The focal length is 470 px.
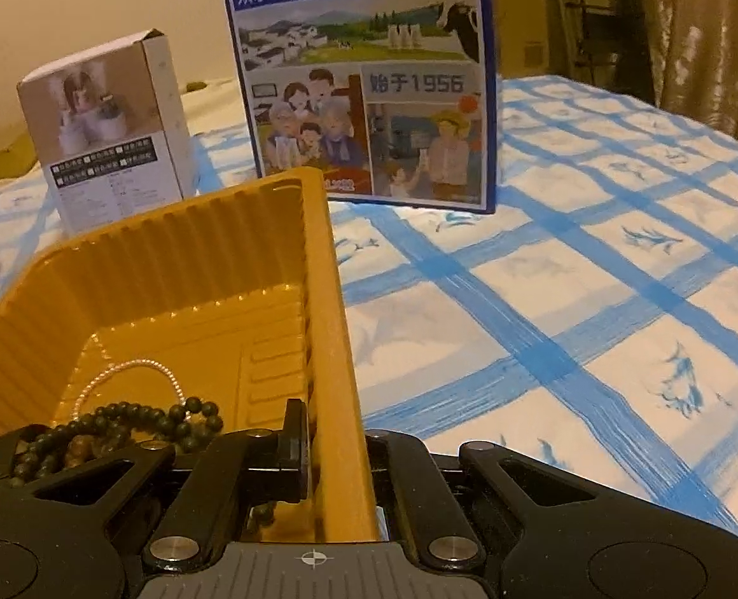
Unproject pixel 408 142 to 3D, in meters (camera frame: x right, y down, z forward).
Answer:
(0.034, -0.128, 0.376)

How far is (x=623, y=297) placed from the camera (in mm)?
279

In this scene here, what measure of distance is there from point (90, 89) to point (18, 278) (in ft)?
0.704

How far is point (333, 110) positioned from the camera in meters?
0.380

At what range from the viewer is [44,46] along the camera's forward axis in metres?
0.846

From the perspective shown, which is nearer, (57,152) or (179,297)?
(179,297)

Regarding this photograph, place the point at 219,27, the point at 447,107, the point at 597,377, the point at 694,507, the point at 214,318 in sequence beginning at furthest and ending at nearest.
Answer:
1. the point at 219,27
2. the point at 447,107
3. the point at 214,318
4. the point at 597,377
5. the point at 694,507

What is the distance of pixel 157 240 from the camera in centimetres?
25.5

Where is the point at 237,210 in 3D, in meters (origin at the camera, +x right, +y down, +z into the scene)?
(-0.073, -0.050, 0.258)

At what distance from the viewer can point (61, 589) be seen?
0.040 m

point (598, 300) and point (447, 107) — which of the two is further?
point (447, 107)

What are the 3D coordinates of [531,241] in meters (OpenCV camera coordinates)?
(0.123, -0.043, 0.343)

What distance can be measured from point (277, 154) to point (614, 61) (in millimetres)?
1562

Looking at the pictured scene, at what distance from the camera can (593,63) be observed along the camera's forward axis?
129.9 centimetres

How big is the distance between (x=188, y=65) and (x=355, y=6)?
3.056 ft

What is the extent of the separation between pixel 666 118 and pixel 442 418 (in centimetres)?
70.9

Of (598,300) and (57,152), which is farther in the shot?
(57,152)

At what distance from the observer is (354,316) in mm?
287

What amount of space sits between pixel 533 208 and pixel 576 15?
1231mm

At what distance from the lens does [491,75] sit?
1.060 feet

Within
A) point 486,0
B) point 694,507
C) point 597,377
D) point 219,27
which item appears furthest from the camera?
point 219,27

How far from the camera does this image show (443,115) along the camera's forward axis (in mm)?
353

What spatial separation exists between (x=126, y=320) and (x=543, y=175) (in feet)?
1.292
